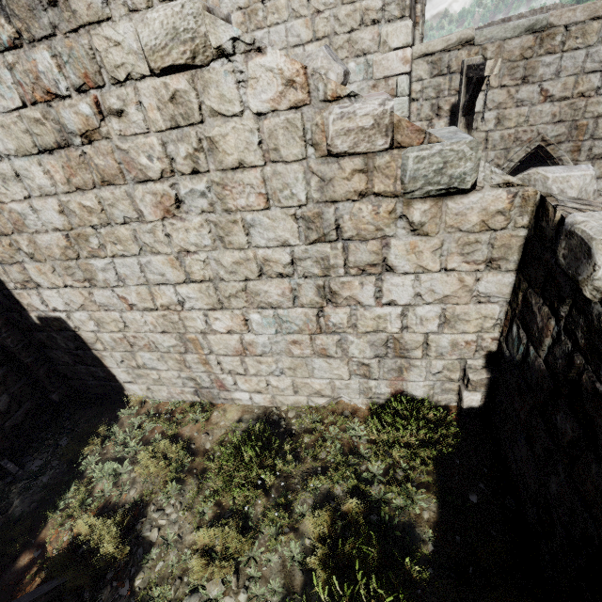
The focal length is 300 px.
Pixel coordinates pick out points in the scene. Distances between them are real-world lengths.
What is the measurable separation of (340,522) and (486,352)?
296 cm

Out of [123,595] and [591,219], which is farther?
[123,595]

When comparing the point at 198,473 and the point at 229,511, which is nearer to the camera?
the point at 229,511

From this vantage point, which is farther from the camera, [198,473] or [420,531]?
[198,473]

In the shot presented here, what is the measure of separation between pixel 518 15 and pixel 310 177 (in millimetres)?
33629

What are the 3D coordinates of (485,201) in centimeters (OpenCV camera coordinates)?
(191, -102, 310)

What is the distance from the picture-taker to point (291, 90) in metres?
2.88

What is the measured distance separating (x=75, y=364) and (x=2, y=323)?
1.44 meters

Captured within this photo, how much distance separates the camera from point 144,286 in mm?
4605

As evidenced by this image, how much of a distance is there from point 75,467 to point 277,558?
4.26m

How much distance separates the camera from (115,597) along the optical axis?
3.71m

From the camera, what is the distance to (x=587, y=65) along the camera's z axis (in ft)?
19.6

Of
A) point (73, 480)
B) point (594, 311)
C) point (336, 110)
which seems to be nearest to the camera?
point (594, 311)

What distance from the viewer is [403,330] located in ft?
13.7

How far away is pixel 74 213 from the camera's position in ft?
13.6

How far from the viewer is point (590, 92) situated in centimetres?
616

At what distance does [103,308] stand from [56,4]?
12.5 ft

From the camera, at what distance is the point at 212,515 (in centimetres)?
426

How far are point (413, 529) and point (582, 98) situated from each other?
867cm

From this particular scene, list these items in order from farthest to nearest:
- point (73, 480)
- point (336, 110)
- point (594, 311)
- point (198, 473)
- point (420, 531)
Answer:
point (73, 480), point (198, 473), point (420, 531), point (336, 110), point (594, 311)

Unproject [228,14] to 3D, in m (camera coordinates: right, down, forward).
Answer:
(-0.77, -3.03, 3.18)

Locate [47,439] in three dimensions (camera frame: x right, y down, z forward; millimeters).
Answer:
(-5260, 2879, 6246)

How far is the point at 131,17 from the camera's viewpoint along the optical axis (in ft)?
9.18
